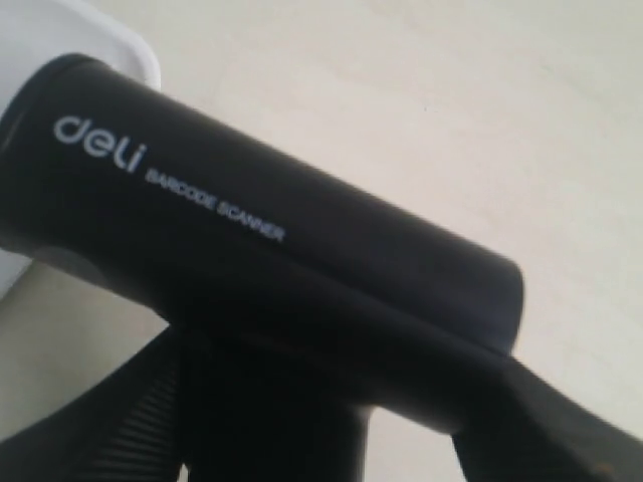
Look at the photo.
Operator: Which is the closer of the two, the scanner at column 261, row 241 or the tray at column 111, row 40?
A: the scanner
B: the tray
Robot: A: the scanner
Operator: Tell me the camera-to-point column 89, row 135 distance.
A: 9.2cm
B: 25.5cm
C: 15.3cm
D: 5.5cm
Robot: A: 9.2cm
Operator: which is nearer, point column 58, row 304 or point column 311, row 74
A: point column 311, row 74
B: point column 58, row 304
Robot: B: point column 58, row 304
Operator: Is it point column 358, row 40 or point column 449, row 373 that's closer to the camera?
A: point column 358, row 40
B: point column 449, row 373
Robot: B: point column 449, row 373
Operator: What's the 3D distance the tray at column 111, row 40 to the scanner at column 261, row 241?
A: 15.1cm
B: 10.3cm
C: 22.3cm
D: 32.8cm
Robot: A: 15.1cm
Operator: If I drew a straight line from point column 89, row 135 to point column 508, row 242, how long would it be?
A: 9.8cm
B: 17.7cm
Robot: B: 17.7cm
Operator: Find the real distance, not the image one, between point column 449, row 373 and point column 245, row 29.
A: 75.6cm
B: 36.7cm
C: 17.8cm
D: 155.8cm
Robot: C: 17.8cm
